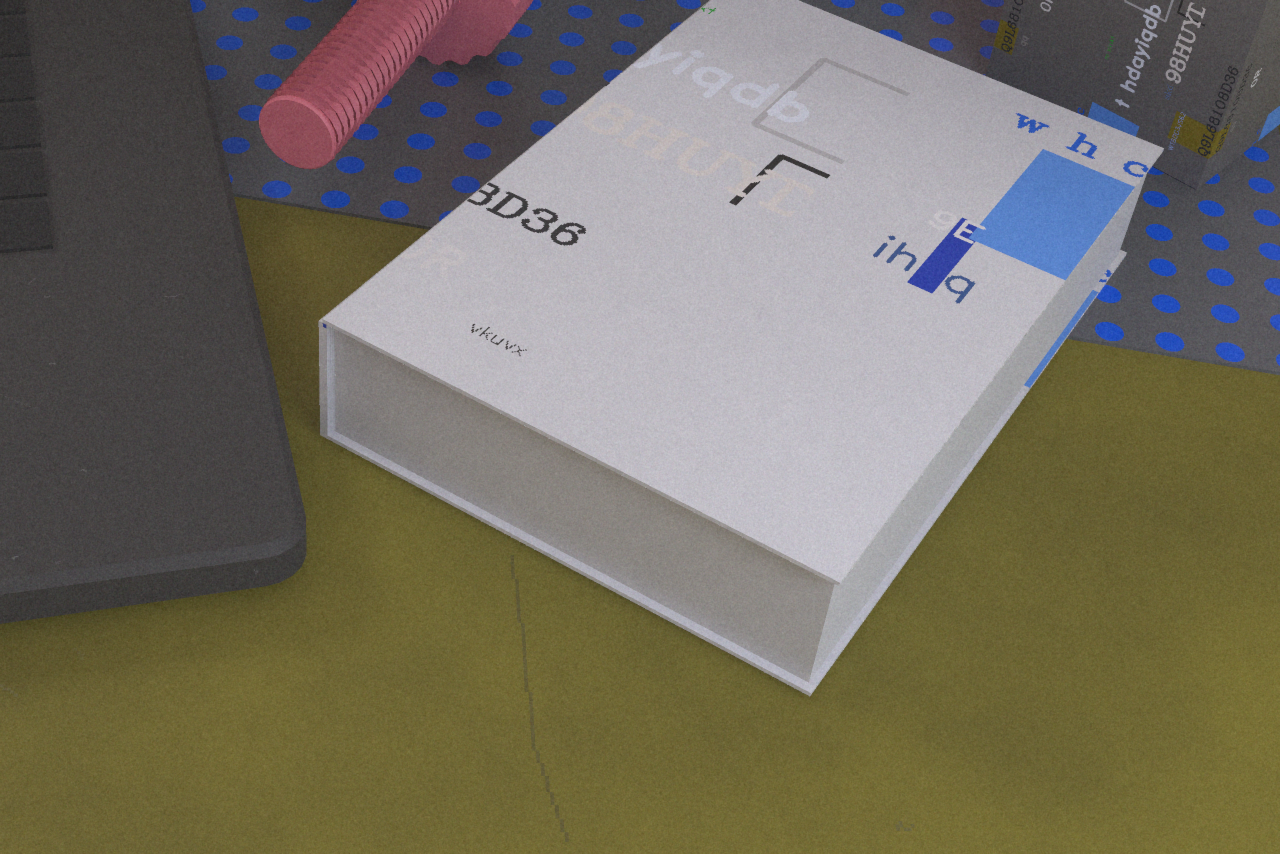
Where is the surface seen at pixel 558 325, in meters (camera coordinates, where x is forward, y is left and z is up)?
(0.389, 0.016, 0.020)

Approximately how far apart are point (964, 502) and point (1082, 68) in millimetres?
155

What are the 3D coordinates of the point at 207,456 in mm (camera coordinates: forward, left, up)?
(381, 85, -6)

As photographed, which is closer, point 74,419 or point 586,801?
point 586,801

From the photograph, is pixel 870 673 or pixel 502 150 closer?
pixel 870 673

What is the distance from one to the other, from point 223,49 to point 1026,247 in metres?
0.218

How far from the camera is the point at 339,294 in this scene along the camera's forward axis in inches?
17.32

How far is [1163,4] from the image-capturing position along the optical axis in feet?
1.588

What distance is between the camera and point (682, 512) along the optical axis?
0.361m

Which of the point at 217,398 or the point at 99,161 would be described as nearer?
the point at 217,398

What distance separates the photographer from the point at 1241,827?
0.358 metres

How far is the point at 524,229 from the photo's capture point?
0.410 meters

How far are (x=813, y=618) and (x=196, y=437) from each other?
0.128 meters

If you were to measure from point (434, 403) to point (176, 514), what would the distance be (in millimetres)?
54

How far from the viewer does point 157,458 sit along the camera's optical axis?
37.9cm

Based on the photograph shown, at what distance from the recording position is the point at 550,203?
0.417 m

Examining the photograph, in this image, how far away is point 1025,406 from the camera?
0.437 metres

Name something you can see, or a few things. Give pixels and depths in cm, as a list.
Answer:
- book (740, 321): 39.6 cm
